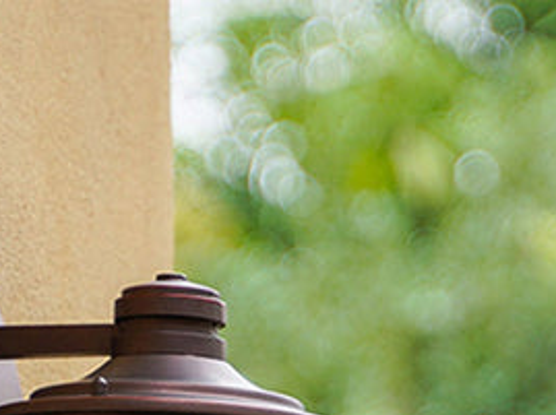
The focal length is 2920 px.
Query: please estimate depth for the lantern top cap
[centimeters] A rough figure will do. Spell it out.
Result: one hundred fifty centimetres
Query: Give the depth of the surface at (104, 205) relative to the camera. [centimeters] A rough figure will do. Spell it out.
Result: one hundred eighty-six centimetres
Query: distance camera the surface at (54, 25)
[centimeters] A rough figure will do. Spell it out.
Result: one hundred seventy-nine centimetres
